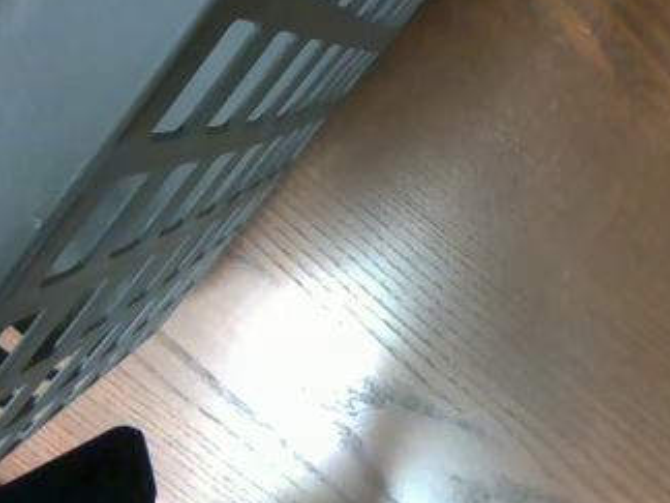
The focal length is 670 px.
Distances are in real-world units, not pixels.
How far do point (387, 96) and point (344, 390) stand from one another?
15.5 cm

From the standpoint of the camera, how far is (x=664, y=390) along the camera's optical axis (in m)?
0.318

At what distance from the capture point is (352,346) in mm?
358

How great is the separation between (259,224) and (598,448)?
0.210 m

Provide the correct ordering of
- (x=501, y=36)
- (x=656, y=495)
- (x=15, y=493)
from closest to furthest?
(x=15, y=493)
(x=501, y=36)
(x=656, y=495)

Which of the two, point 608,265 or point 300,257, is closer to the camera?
point 608,265

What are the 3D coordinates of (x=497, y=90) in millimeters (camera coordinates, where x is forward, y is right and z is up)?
(313, 78, 78)

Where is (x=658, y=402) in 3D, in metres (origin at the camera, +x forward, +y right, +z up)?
(0.319, 0.164, -0.078)

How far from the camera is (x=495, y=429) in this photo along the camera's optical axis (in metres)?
0.346

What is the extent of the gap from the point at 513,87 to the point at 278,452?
231 mm

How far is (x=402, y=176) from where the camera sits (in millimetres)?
334

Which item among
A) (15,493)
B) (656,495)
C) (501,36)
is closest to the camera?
(15,493)

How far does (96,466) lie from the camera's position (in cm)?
9.4

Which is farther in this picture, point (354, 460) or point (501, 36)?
point (354, 460)

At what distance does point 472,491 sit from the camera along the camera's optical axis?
35.6 cm

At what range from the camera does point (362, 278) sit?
1.147ft

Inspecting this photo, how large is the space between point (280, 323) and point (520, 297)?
126 millimetres

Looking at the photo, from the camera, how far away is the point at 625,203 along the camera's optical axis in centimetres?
30.6

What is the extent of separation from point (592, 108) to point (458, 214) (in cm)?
8.3

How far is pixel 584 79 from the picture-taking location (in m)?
0.301

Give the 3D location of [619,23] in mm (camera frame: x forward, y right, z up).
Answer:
(292, 132, 106)

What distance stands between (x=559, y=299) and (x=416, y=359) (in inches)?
3.16

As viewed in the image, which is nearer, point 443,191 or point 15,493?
point 15,493
